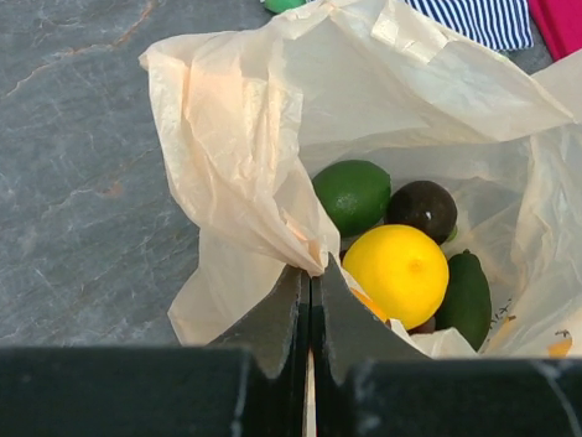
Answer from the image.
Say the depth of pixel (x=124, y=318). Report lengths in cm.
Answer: 40.7
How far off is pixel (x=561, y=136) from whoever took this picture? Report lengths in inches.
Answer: 11.9
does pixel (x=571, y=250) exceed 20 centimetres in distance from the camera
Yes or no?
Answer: Yes.
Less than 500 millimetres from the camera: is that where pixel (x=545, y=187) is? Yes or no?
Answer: Yes.
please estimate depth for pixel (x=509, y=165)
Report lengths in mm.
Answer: 367
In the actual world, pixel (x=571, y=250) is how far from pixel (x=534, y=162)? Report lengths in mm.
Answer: 65
